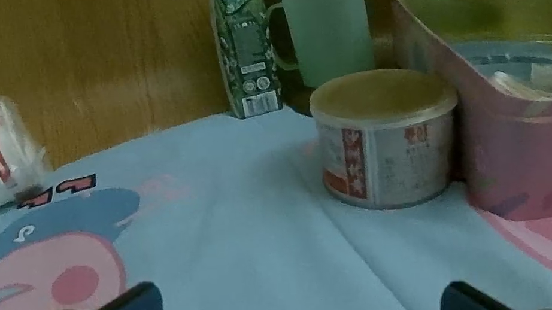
Can you tell me if the round lidded tub at (381, 139) is narrow enough for a gripper that opens to 0.1 m?
yep
Reply with right or left: which side of the round lidded tub at (381, 139) is the small green carton at (246, 46) on in the image?
left
Toward the small green carton at (246, 46): does the round lidded tub at (381, 139) go closer to the camera or farther from the camera?
farther
If the gripper picked up the round lidded tub at (381, 139), would it bring it closer to the camera or farther from the camera to place it at the green mug?
farther
can you tell me if the small green carton at (246, 46) is down or up from the round lidded tub at (381, 139) in the picture?
up
Which way, up or down in the image, would the green mug have to slide to end up at the round lidded tub at (381, 139)?
down
